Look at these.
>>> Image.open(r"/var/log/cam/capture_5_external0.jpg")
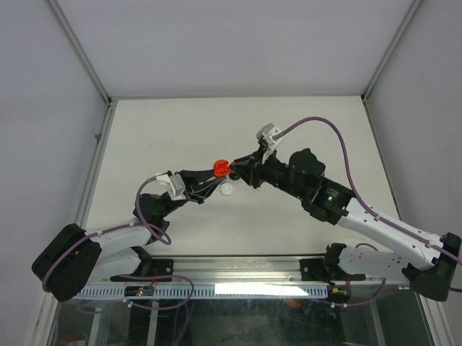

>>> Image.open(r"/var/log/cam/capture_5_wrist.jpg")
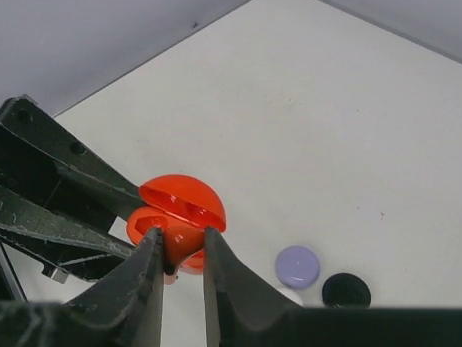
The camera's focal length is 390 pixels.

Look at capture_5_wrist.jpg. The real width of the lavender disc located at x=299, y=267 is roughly 48 mm.
